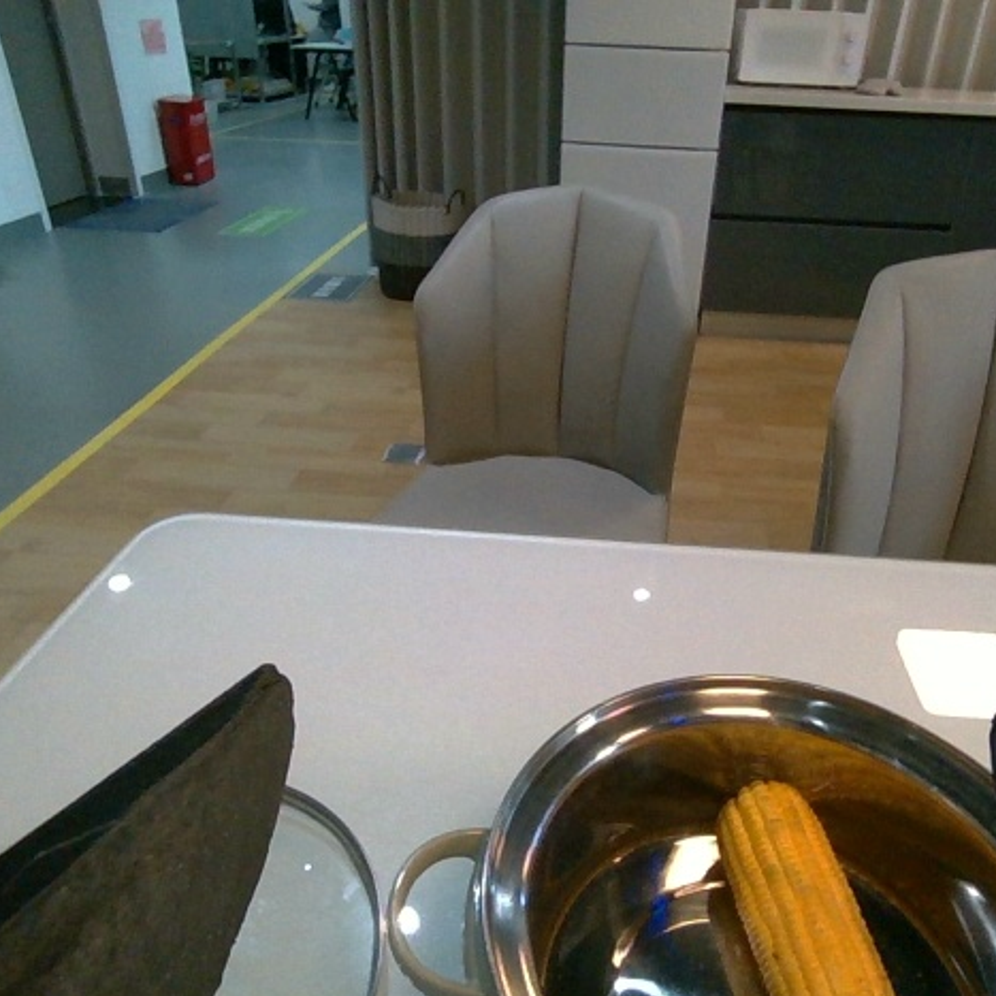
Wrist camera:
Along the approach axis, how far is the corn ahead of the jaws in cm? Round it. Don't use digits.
fourteen centimetres

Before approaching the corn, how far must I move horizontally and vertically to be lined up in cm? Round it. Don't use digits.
right by ten centimetres / down by twenty-six centimetres

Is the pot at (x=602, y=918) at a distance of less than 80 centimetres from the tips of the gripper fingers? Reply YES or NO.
YES

